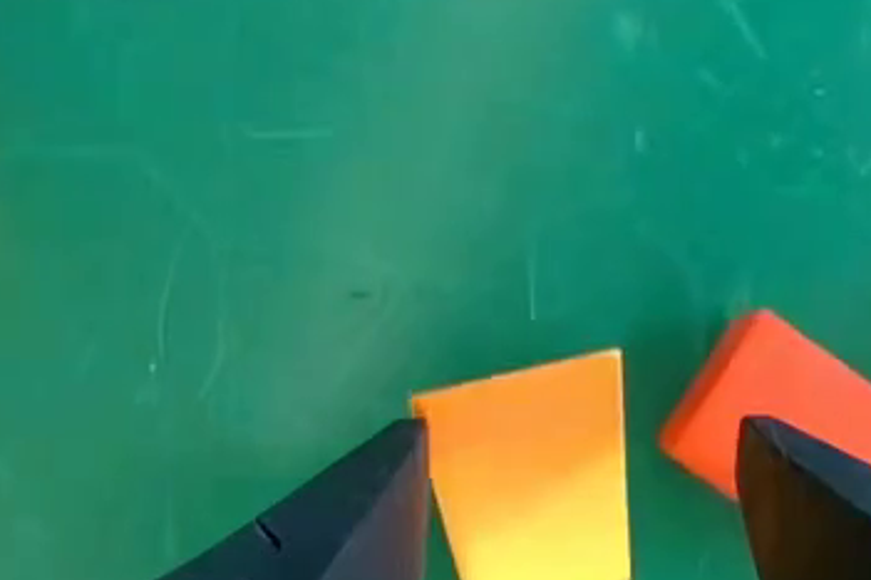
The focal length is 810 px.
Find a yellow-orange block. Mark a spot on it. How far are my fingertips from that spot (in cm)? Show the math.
Where the fingertips would meet: pixel (605, 459), depth ≈ 10.9 cm
Yellow-orange block: pixel (522, 427), depth ≈ 12.0 cm
Ahead = object depth - fingertip depth = 12.0 - 10.9 = 1.1 cm
Right of the fingertips ≈ -1.1 cm
Down from the fingertips ≈ -0.3 cm
Straight-line distance = √(ahead² + right² + down²) = √(1.1² + (-1.1)² + (-0.3)²) = 1.6 cm
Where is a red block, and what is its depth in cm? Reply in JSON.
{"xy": [770, 375], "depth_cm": 13.1}
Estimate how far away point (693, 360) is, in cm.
14.8
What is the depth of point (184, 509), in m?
0.14
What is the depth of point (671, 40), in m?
0.15
